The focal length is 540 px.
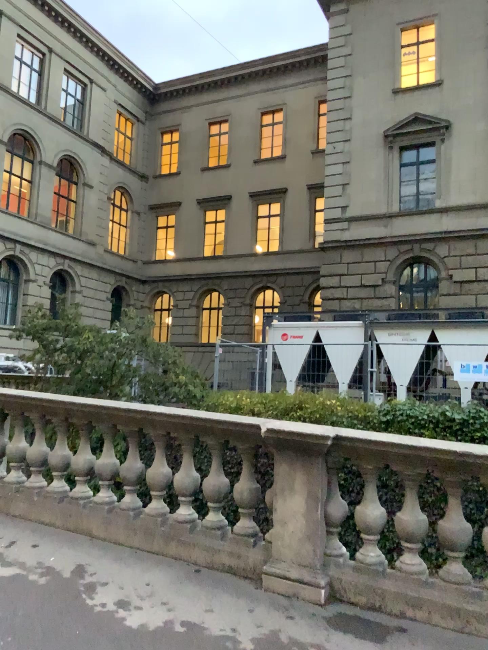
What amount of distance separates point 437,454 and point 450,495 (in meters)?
0.26

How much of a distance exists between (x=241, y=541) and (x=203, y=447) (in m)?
0.72

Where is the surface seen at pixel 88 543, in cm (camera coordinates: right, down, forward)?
(-115, 169, 406)

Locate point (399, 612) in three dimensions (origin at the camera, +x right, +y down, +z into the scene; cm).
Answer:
(94, 176, 325)

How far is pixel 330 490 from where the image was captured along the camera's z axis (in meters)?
3.59

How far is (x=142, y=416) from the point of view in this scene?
422cm

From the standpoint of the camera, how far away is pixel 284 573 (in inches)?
137

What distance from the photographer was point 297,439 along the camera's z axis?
357 cm

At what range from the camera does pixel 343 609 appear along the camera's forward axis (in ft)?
10.8

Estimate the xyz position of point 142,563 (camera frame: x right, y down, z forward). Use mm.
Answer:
(-697, 1703, 3752)

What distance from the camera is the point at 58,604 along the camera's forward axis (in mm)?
3107

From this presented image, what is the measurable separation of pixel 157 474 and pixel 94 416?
75 cm

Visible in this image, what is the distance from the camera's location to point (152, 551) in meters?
3.95

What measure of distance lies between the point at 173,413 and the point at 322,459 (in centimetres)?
121

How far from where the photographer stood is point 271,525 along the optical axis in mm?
3625

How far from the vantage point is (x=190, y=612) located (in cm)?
314
